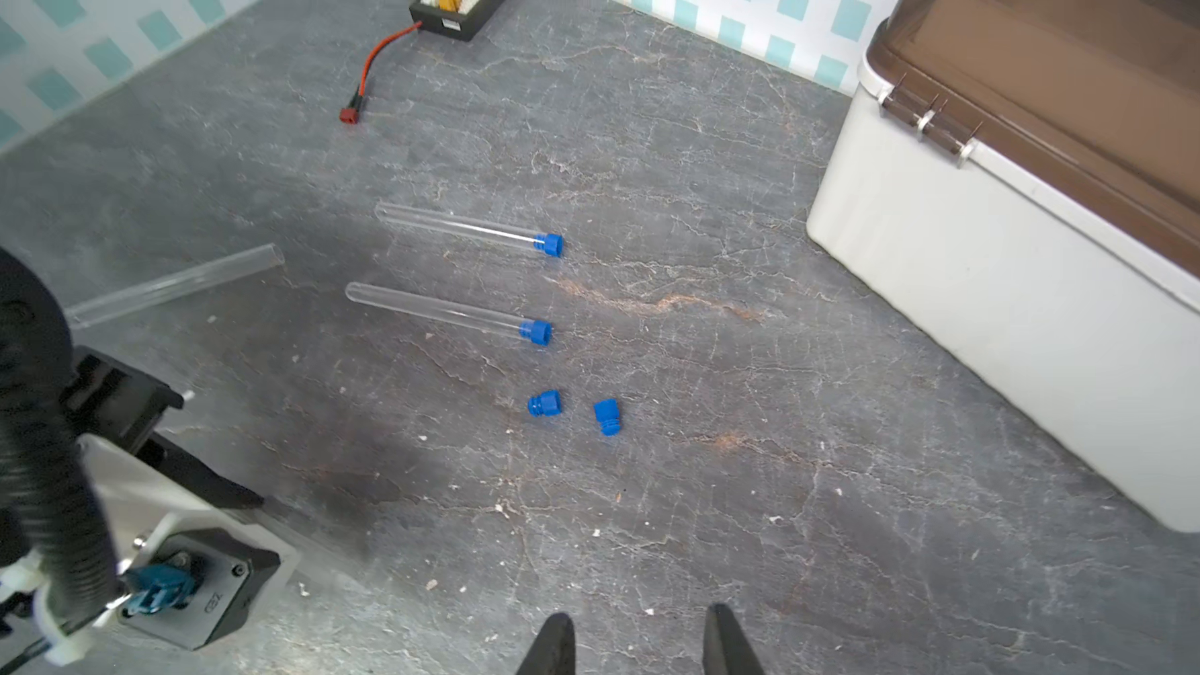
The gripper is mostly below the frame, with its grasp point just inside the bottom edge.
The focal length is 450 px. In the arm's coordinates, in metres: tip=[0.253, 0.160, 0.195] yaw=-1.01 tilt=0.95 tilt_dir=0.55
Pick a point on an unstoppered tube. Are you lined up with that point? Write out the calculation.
Unstoppered tube: pixel (175, 282)
Spot straight below the gripper: (630, 648)
Error right in the image ≈ -0.351 m
Error up in the image ≈ 0.227 m
Image right, in the arm's axes = (cos(yaw), sin(yaw)) = (cos(-1.01), sin(-1.01)) = (0.532, -0.847)
Image up, in the arm's axes = (-sin(yaw), cos(yaw)) = (0.847, 0.532)
Move = error right × image right + error up × image up = -0.351 × (0.532, -0.847) + 0.227 × (0.847, 0.532) = (0.006, 0.418) m
Goal = tip + move = (0.253, 0.160) + (0.006, 0.418) = (0.259, 0.578) m
Distance to move = √(0.006² + 0.418²) = 0.418 m
Lined up (within 0.02 m)? 0.418 ≥ 0.02, so no
